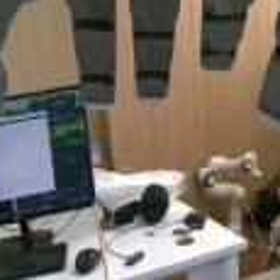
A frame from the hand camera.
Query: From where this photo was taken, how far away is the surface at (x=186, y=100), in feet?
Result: 9.4 ft
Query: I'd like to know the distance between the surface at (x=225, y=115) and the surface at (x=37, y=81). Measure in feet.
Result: 5.3 ft
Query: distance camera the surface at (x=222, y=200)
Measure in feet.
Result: 9.6 ft
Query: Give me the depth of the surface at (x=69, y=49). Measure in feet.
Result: 8.8 ft
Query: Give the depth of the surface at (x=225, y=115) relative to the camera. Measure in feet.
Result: 9.8 ft
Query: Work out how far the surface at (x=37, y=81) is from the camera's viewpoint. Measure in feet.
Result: 8.6 ft
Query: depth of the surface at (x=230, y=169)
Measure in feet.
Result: 9.5 ft
